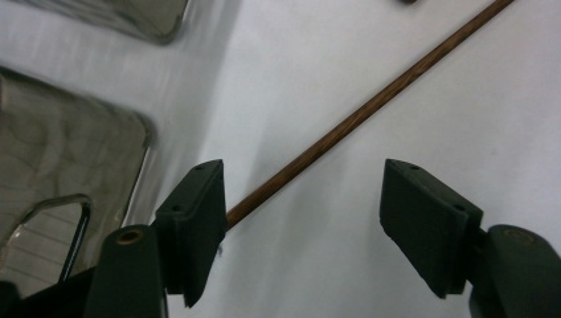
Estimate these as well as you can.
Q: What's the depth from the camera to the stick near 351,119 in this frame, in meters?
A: 0.133
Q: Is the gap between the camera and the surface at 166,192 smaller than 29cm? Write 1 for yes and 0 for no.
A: 1
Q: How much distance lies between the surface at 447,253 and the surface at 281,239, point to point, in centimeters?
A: 7.9
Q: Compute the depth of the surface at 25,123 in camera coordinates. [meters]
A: 0.069
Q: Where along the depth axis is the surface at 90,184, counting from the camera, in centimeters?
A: 10.0
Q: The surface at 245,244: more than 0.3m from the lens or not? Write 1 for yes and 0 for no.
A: 0
